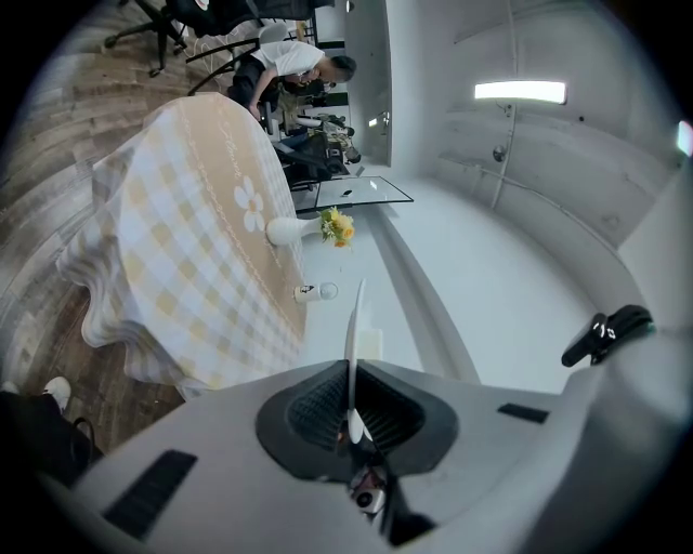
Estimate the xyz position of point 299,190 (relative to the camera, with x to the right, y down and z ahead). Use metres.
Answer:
(-0.607, -1.067, 1.862)

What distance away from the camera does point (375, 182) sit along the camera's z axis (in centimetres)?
195.4

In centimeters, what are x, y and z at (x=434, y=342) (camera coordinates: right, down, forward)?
(44.1, 33.9, 74.5)

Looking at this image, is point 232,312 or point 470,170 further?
point 470,170

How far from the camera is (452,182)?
2.38 metres

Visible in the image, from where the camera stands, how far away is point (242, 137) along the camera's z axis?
365 mm

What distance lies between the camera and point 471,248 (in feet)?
3.57

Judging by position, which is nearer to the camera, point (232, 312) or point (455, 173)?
point (232, 312)

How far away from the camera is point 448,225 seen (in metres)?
1.35

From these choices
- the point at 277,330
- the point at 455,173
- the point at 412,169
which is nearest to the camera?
the point at 277,330

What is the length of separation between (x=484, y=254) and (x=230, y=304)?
4.899ft

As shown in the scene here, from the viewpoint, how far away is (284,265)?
0.70m

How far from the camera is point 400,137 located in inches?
92.37

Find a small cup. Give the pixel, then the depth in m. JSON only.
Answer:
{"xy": [314, 291], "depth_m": 0.785}

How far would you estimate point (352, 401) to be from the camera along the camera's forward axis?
0.10 m

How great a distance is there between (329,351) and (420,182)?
3.07 m

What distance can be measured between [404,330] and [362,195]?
131.5cm

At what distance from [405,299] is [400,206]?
119.7cm

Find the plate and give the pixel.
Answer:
[355,319]
